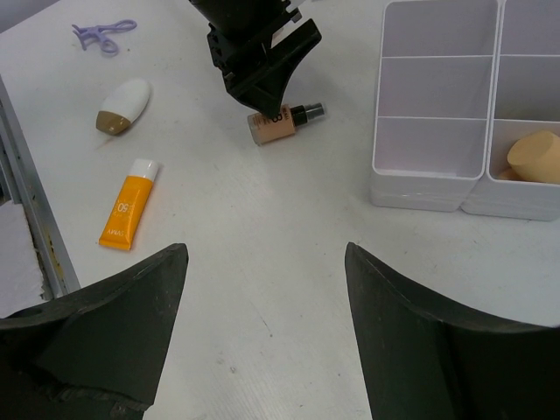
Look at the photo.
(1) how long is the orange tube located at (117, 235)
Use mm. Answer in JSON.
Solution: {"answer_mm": 117}
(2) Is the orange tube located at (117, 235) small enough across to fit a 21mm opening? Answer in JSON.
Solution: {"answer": false}
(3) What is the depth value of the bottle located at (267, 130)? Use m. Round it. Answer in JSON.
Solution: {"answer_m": 0.41}
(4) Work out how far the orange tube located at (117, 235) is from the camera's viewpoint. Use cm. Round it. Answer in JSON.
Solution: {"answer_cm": 40}
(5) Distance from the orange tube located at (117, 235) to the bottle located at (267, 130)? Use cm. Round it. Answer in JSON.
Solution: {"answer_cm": 21}
